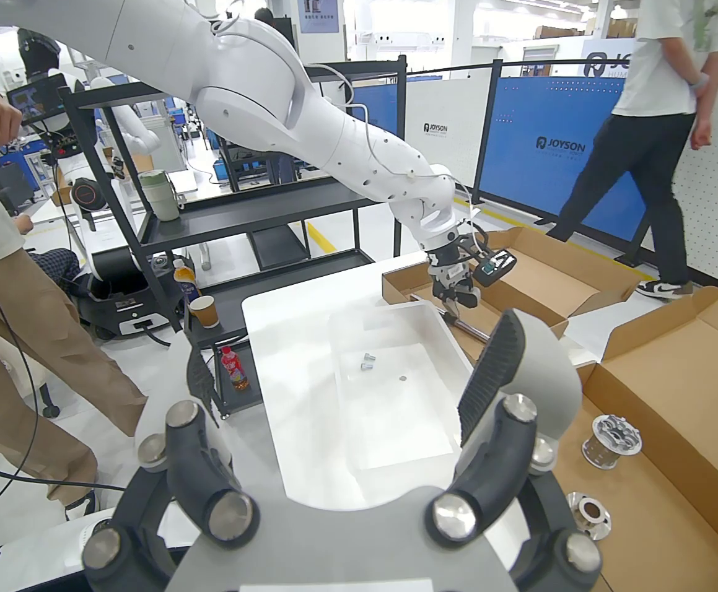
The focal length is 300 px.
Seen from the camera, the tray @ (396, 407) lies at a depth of 18.4 inches.
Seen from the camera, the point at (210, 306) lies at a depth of 42.3 inches.
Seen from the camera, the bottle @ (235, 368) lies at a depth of 46.2 inches.
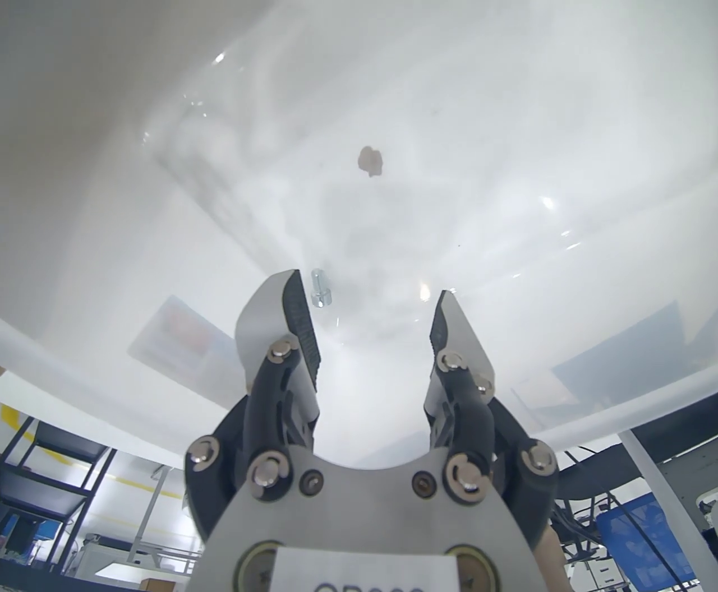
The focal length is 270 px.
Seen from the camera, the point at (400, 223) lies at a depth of 5.9 inches.
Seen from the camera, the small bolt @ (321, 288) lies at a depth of 6.7 inches.
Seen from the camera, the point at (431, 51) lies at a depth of 4.1 inches.
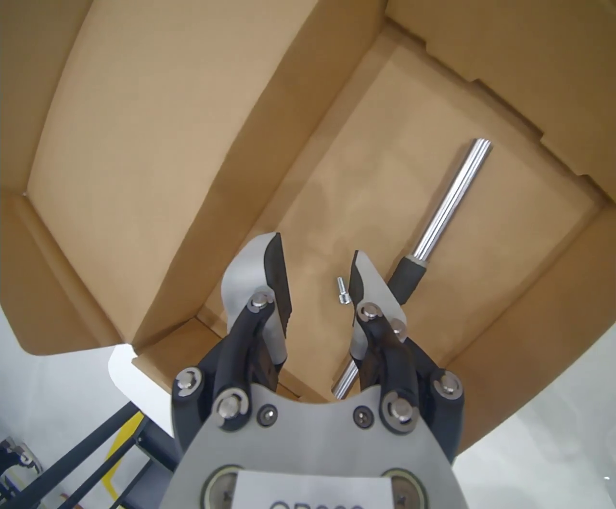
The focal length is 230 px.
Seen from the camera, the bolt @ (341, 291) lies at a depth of 7.5 inches.
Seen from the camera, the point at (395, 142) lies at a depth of 6.5 inches.
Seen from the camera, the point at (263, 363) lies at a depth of 3.4 inches.
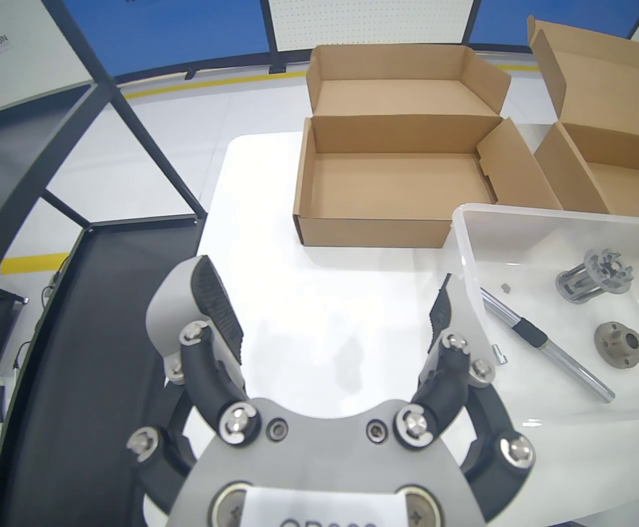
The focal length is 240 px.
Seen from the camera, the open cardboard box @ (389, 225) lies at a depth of 11.4 inches.
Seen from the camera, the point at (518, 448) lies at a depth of 2.5 inches.
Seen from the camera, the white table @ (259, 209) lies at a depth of 15.0 inches.
